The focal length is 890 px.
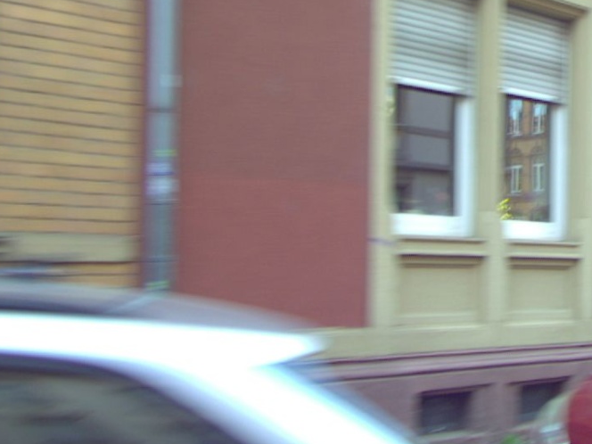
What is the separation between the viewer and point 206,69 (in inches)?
227

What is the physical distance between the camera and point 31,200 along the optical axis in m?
5.26

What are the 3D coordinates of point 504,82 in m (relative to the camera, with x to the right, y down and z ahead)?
(1.72, -1.12, 7.20)

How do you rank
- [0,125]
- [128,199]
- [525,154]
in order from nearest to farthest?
[0,125]
[128,199]
[525,154]

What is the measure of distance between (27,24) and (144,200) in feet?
3.64

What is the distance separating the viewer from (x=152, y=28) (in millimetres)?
5589

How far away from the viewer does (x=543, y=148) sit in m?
7.95

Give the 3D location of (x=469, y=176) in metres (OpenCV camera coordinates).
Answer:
(1.41, -0.37, 7.11)

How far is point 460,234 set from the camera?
6707 mm

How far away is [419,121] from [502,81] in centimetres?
339

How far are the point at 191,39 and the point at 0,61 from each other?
3.61 feet

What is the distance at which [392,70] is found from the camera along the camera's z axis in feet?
22.1

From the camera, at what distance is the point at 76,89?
212 inches

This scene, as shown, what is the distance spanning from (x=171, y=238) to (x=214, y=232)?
0.91ft

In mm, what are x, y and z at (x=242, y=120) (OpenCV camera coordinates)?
(-322, -619, 5877)

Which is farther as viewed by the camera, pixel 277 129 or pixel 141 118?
pixel 277 129

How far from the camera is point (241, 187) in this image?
5872 mm

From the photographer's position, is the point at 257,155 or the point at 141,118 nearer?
the point at 141,118

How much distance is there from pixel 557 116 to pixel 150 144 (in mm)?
3753

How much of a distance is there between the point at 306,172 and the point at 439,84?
1.52m

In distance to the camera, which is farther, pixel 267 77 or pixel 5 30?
pixel 267 77

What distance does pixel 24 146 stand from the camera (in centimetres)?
525

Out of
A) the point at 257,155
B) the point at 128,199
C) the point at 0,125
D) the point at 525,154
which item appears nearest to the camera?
the point at 0,125
